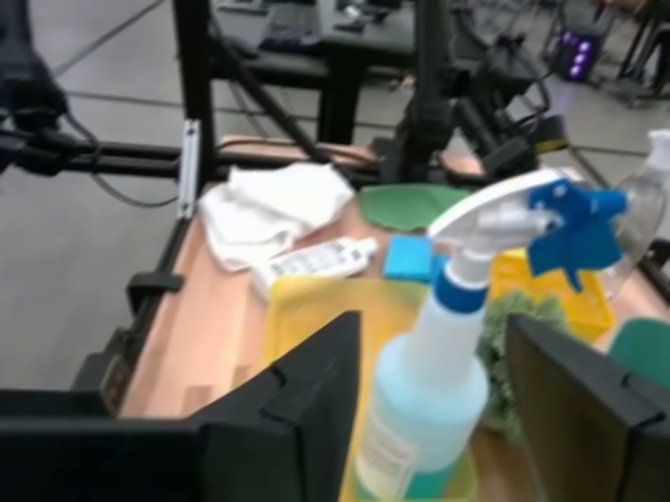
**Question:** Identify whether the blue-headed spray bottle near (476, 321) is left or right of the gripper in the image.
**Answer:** right

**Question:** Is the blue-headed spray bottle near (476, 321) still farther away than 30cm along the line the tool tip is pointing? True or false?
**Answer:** false

